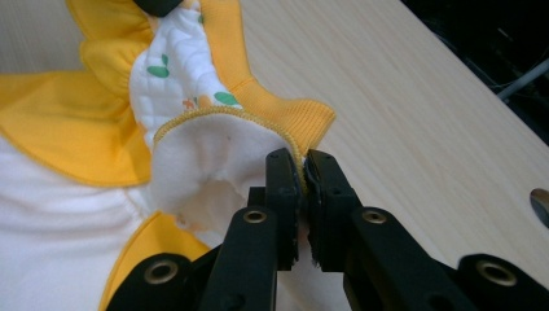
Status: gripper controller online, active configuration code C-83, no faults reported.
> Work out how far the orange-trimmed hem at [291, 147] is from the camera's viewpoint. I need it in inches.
3.7 inches.
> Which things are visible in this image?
A black gripper, a white and yellow fabric item, and a light wood-grain tabletop are visible.
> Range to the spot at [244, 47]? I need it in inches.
5.7 inches.
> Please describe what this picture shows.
A black gripper is pinching the edge of a white and yellow fabric item, part of which has a leaf print, on a light wood-grain surface.
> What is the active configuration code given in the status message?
C-83
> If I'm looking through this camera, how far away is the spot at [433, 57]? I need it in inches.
14.0 inches.
